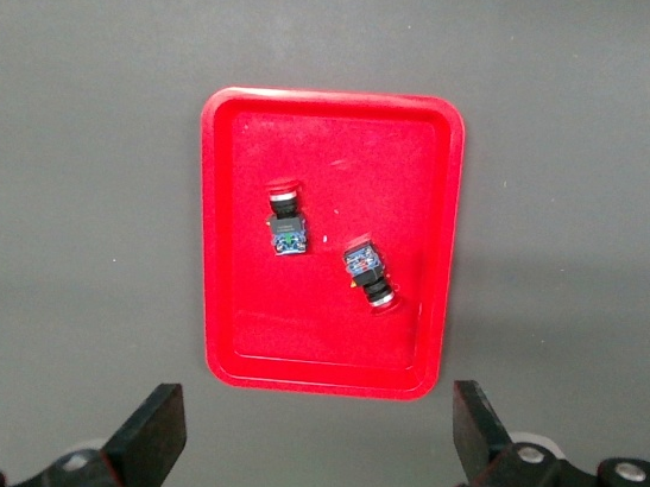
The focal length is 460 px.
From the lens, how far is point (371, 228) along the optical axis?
506 millimetres

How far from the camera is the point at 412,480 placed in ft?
1.881

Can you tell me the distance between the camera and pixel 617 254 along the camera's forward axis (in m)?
0.481

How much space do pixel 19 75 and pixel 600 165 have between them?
2.057ft

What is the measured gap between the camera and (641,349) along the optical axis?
1.648ft

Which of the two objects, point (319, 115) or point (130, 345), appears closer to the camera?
point (319, 115)

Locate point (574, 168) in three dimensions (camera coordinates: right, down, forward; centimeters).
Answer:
(26.2, -7.9, 46.6)

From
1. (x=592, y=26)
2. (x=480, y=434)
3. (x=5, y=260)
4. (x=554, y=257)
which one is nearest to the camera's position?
(x=480, y=434)

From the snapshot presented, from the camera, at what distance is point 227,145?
496 mm

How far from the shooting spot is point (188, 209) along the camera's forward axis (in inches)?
20.64

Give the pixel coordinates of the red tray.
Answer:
(334,151)

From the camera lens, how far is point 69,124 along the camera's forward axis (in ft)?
1.693

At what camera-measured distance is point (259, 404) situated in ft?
1.877

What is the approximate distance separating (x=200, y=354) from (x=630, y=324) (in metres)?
0.500

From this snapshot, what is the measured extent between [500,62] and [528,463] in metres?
0.440

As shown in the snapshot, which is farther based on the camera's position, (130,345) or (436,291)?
(130,345)

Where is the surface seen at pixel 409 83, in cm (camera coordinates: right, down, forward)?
(8.7, -16.4, 46.6)

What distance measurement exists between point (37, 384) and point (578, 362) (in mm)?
662
